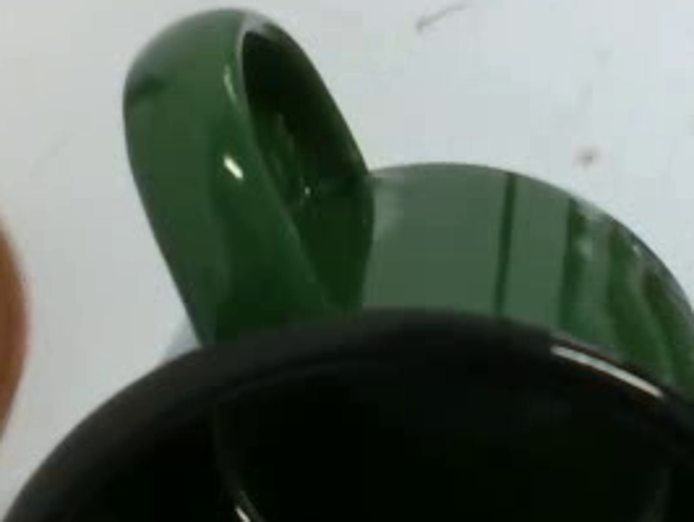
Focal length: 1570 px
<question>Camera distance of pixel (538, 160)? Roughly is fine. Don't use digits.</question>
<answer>forty-eight centimetres</answer>
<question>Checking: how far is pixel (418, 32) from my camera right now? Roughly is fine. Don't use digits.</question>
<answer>fifty-one centimetres</answer>
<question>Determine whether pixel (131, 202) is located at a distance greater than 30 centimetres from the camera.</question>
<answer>yes</answer>
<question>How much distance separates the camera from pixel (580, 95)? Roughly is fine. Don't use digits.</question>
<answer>fifty centimetres</answer>
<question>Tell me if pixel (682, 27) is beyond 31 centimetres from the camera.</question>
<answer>yes</answer>
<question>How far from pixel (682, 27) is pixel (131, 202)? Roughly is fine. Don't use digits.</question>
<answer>nineteen centimetres</answer>
